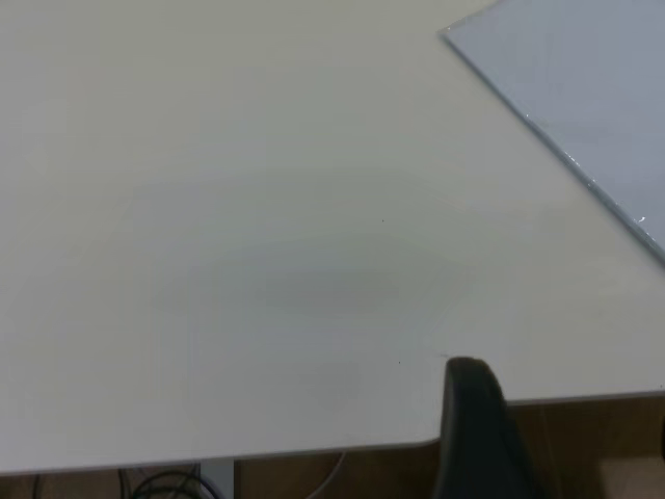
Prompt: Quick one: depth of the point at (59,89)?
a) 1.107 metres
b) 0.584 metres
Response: b) 0.584 metres

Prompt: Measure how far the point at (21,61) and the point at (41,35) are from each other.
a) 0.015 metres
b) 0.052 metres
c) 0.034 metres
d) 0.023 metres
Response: c) 0.034 metres

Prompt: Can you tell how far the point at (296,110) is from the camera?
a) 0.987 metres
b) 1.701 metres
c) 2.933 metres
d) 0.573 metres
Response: d) 0.573 metres

